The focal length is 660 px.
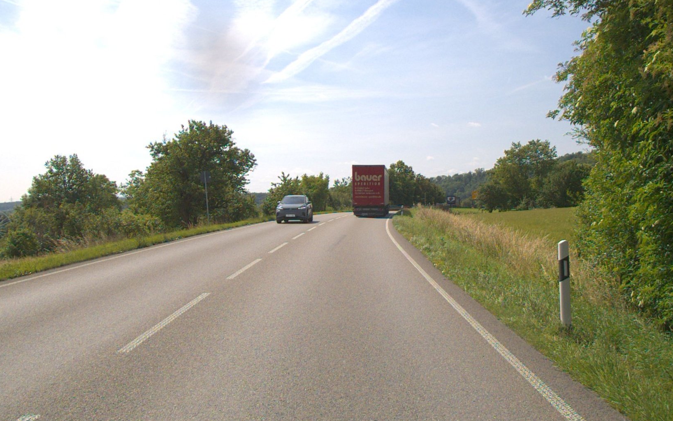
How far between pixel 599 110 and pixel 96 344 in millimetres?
7967

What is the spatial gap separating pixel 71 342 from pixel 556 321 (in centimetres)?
552

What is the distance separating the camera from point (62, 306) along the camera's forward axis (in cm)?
930

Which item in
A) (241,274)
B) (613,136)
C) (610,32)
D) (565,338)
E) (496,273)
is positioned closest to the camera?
(565,338)

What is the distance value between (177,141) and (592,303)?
39943mm

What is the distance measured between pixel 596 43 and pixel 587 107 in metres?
1.31

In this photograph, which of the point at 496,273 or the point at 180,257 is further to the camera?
the point at 180,257

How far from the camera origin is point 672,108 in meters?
6.52

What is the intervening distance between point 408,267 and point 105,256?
804cm

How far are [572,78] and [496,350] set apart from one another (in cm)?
494

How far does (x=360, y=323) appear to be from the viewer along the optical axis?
315 inches

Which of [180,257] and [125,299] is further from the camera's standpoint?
[180,257]

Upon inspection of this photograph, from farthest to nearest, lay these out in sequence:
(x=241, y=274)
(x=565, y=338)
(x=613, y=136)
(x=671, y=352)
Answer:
(x=241, y=274) → (x=613, y=136) → (x=565, y=338) → (x=671, y=352)

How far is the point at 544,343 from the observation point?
23.1 feet

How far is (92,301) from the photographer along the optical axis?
31.8 feet

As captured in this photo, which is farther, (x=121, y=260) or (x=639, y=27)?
(x=121, y=260)

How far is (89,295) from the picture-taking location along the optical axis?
10319mm

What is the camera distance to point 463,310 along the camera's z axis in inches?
357

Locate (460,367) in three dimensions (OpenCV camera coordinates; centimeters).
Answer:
(113, 135, 606)

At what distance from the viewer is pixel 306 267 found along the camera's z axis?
14249 millimetres

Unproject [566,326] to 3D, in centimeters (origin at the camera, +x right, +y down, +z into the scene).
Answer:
(270, 130, 782)

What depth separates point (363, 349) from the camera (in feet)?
21.9

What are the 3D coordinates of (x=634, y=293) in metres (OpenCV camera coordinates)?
(4.27, 1.12, 9.52)
